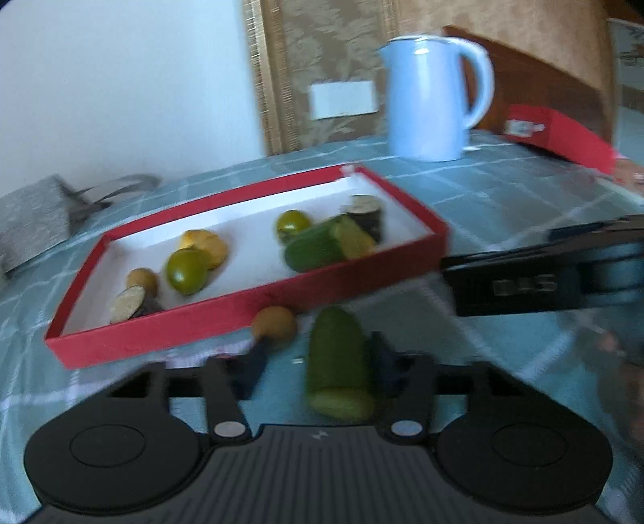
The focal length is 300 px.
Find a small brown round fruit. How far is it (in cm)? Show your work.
Location: (275, 325)
Edges: (251, 324), (297, 324)
Apparent size = 297 − 251 = 46 px
Real size ≈ 2.7 cm
Depth = focal length × real size ÷ apparent size = 300 × 2.7 ÷ 46 = 17.6 cm
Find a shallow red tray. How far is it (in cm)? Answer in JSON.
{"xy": [226, 318], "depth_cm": 17.6}
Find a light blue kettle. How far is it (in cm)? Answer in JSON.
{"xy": [433, 96], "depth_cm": 43.5}
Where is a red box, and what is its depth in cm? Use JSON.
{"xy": [559, 134], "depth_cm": 46.1}
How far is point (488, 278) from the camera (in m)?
0.117
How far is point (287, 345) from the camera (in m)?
0.171
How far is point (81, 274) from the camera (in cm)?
22.5
